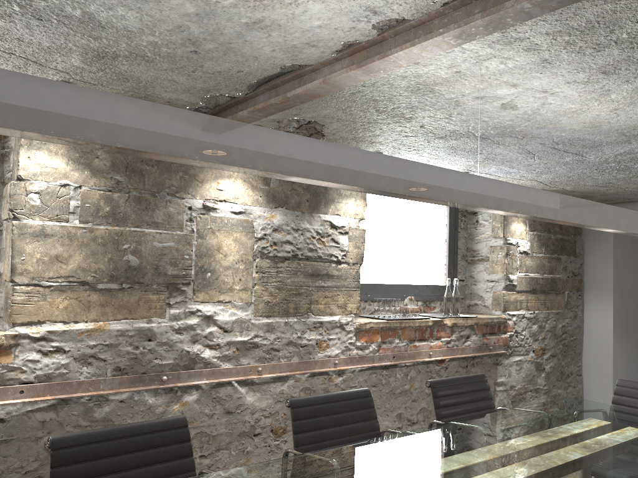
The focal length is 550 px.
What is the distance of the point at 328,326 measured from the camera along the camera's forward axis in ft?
11.3

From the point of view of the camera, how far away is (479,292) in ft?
15.8

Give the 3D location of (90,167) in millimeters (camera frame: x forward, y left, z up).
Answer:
(2605, 1080, 336)

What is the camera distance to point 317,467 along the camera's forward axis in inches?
74.8

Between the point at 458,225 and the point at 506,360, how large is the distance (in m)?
1.21

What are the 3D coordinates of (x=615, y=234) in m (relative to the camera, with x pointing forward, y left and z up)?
(5.33, -2.86, 0.04)

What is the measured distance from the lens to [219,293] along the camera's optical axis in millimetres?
3005

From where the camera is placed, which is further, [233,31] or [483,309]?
[483,309]

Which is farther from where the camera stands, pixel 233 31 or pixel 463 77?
pixel 463 77

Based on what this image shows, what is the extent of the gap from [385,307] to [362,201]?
2.59 ft

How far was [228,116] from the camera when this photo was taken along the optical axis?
2623 millimetres

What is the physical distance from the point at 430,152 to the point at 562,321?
2.73 meters

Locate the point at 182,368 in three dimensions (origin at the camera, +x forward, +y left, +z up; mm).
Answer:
(2860, 705, -672)

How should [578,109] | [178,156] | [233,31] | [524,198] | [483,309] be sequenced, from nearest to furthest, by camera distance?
[178,156] < [233,31] < [524,198] < [578,109] < [483,309]

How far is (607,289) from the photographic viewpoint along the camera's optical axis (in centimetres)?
531

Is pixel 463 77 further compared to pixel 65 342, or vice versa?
pixel 65 342

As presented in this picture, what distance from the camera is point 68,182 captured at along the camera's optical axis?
2.54 metres

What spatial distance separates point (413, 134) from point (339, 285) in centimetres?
108

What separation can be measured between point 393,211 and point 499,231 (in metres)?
0.99

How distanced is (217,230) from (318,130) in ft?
2.59

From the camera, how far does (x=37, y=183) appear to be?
2.47 metres

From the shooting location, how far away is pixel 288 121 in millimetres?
2907

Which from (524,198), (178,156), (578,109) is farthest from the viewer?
(578,109)
